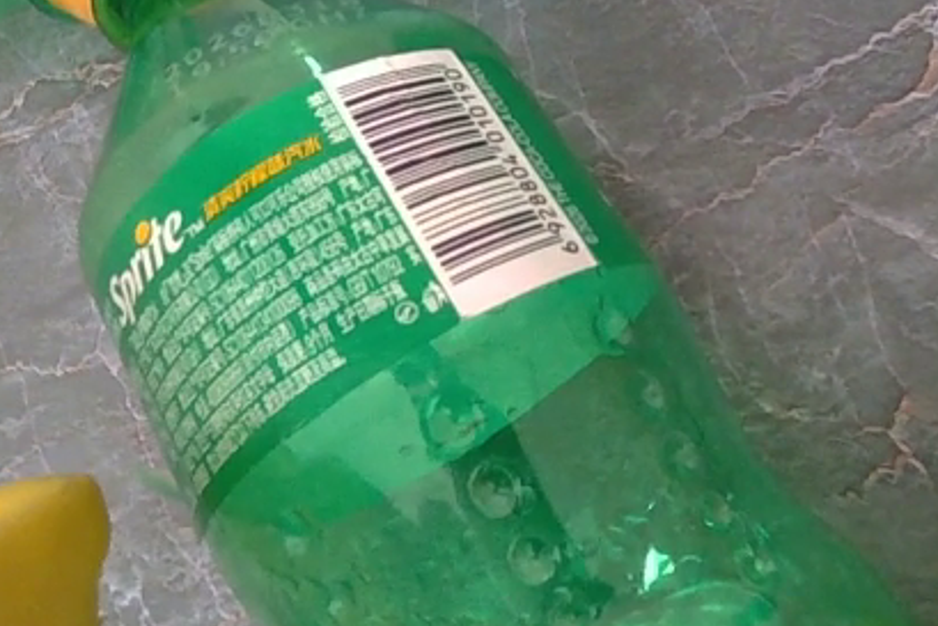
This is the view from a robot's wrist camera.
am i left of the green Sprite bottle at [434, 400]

nope

